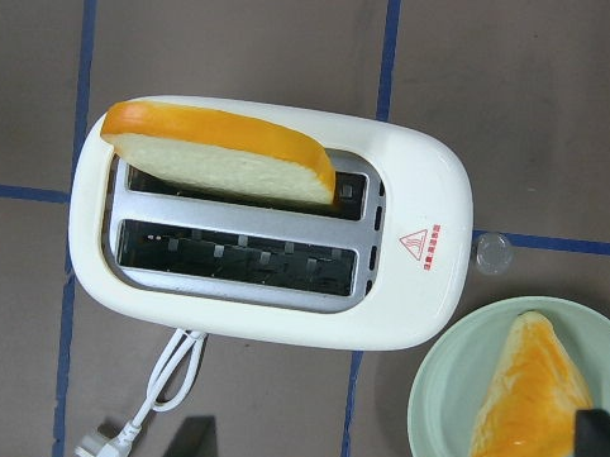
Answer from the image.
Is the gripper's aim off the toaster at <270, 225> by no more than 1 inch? No
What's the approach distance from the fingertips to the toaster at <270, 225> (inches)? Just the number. 6.5
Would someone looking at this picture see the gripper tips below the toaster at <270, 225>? Yes
